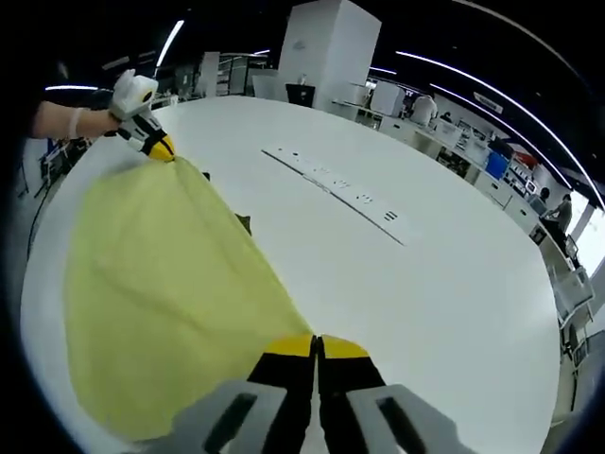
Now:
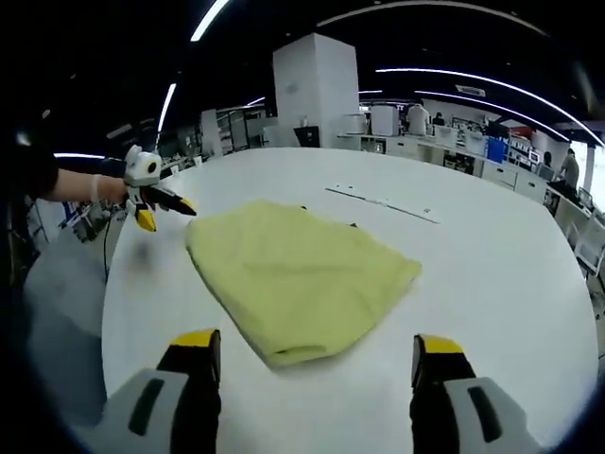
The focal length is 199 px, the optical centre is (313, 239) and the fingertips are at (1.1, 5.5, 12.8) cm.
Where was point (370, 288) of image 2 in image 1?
[215, 366]
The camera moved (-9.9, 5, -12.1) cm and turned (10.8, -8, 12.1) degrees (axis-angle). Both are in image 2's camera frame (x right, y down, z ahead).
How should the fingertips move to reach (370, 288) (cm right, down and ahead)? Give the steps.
Same point in image 1: (215, 366)
Lens distortion: too large to triangulate
Estimated depth ≈ 20.1 cm
Right of the camera ≈ 6.0 cm
Down from the camera ≈ 5.1 cm
From the fingertips = (right, down, depth) - fingertips = (6.0, 5.1, 20.1) - (1.1, 5.5, 12.8) = (4.9, -0.4, 7.3) cm
Between the fingers? no
